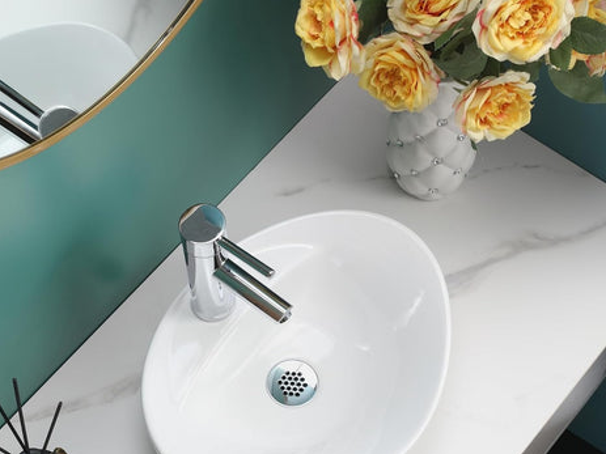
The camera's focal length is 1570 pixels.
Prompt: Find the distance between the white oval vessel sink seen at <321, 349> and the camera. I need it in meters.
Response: 2.005 m

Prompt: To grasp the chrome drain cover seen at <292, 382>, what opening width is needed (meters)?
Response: 0.064 m

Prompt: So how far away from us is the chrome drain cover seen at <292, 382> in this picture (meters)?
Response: 1.973 m

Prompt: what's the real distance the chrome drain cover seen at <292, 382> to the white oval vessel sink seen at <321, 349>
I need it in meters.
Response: 0.062 m

